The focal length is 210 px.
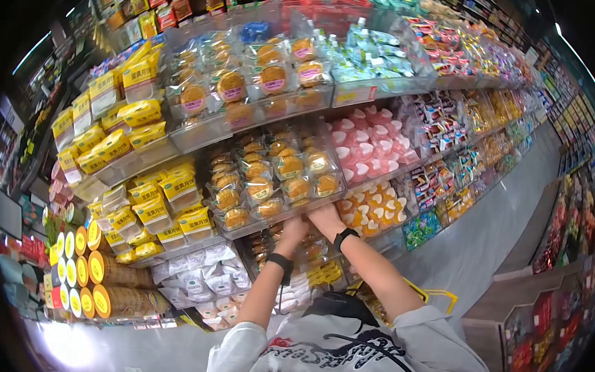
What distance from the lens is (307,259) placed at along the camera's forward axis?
593 millimetres

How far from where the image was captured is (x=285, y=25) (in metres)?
0.425

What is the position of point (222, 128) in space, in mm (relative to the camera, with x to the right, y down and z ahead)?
(-133, -101, 346)

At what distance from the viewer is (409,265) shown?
1.359 metres

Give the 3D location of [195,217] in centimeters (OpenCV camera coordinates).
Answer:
(-21.0, 6.3, 39.0)

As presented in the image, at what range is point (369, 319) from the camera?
0.450m

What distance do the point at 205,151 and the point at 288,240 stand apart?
286 mm

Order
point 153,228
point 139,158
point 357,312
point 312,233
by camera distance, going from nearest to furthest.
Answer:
point 139,158
point 153,228
point 357,312
point 312,233

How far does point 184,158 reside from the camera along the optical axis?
0.401m

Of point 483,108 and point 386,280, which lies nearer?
point 386,280

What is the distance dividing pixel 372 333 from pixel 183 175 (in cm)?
44.2

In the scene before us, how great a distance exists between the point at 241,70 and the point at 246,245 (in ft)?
1.614

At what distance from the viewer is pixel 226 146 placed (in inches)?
17.61

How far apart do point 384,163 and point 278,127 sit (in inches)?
12.01

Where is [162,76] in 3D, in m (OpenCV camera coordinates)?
(-0.249, -0.198, 0.286)

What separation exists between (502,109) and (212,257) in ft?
5.048

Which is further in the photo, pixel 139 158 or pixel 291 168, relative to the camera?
pixel 291 168

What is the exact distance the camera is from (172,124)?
0.304 meters

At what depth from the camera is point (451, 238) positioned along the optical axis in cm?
138.7

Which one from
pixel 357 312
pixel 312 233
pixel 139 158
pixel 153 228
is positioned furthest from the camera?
pixel 312 233

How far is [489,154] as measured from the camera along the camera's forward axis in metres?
0.796

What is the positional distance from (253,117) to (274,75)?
0.084 metres

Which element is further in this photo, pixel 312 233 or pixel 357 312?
pixel 312 233
